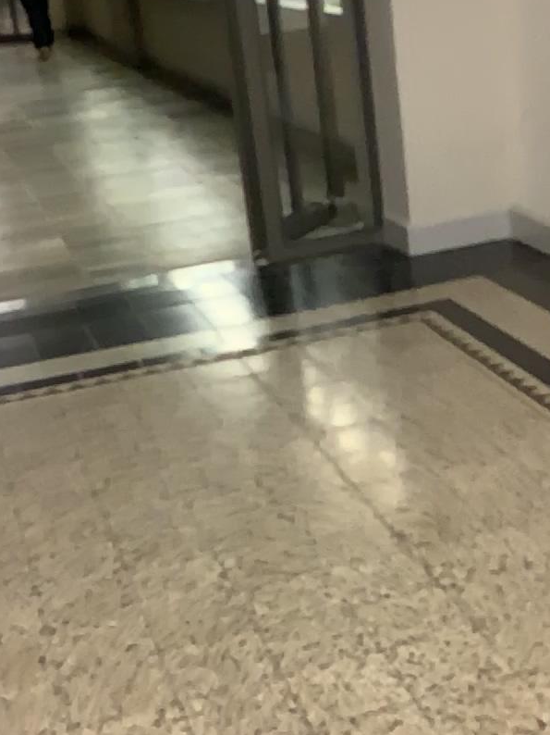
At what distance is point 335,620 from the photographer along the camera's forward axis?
293 cm

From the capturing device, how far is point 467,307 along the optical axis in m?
4.95

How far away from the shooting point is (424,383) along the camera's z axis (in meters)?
4.24

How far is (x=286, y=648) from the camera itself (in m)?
2.84

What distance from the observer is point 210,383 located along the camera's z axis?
4481mm

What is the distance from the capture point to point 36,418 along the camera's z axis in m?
4.34

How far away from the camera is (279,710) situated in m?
2.62
